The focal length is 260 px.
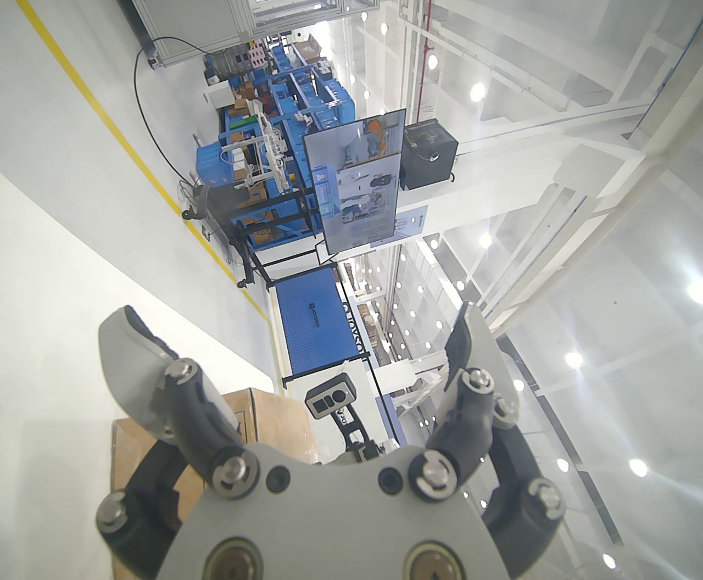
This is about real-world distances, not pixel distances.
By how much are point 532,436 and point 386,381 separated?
299.9 centimetres

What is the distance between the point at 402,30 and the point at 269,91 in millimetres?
2648

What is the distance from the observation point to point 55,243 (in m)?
0.263

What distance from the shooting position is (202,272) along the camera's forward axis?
2.040 m

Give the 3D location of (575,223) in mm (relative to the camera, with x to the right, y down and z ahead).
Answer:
(3571, -1068, 3728)

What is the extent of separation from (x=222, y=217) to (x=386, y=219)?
1.665 metres

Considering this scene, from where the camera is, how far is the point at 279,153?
259.7 cm

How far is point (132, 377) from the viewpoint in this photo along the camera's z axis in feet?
0.247

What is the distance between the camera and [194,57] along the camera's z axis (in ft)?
6.950

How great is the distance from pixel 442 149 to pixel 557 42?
2.316 m

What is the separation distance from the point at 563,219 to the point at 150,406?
5.319 meters

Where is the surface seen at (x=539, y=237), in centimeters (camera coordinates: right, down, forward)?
(332.2, -93.7, 416.7)

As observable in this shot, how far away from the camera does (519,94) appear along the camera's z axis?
11.949ft

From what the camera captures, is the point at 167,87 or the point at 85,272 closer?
the point at 85,272

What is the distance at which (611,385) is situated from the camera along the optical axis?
3.653 m

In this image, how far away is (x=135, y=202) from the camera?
1449 millimetres

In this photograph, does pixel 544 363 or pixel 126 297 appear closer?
pixel 126 297

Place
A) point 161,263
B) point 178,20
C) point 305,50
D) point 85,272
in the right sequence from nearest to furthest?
point 85,272
point 161,263
point 178,20
point 305,50

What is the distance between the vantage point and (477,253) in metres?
5.074

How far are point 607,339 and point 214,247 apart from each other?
5.524 meters

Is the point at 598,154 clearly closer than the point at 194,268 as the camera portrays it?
No

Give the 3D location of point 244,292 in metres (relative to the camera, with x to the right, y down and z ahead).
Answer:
(-1.031, -0.026, 2.965)

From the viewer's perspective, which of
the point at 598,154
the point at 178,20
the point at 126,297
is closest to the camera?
the point at 126,297
